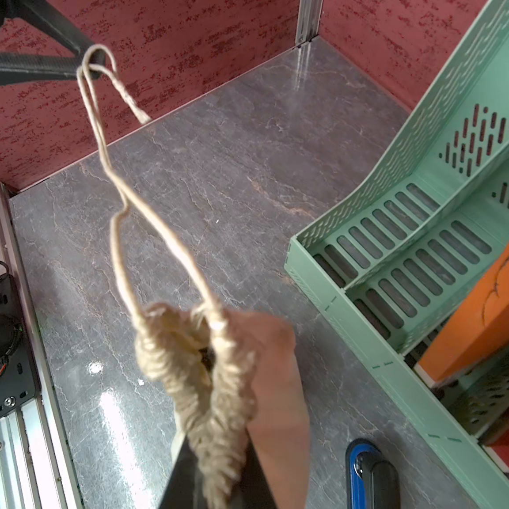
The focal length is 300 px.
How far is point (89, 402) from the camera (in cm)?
40.0
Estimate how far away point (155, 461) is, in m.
0.364
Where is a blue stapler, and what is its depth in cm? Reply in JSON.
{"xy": [370, 487], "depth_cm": 28.7}
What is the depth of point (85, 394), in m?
0.405
